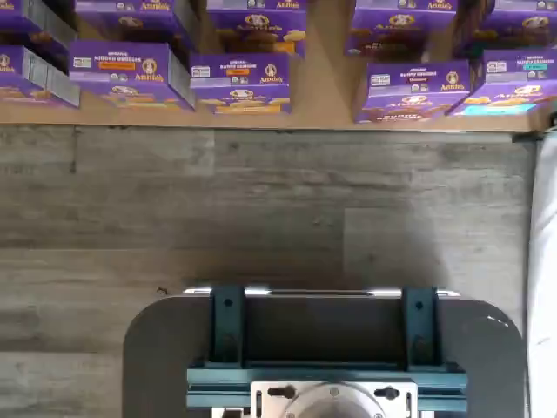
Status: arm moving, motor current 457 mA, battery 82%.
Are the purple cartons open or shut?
Shut
distance from camera to the dark mount at [321, 348]? Measure in meters. Reply in plain English.
In this image, the depth of the dark mount at [321, 348] is roughly 0.673 meters.
What's nearer the camera in this picture, the spot at pixel [370, 337] or the spot at pixel [93, 185]? Reply in plain English.
Of the spot at pixel [370, 337] and the spot at pixel [93, 185], the shallower in depth is the spot at pixel [370, 337].
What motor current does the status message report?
The motor current is reported as 457 mA.
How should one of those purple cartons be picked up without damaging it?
Grip it gently by its sides so the cardboard doesn't get crushed.
Which is farther from the spot the photo was taken from, the spot at pixel [515, 300] or the spot at pixel [153, 380]? Reply in plain English.
For the spot at pixel [515, 300] versus the spot at pixel [153, 380], the deeper object is the spot at pixel [515, 300].
whether the spot at pixel [353, 113] is farther from the viewer than the spot at pixel [105, 44]
True or false?
true
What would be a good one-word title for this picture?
Boxes
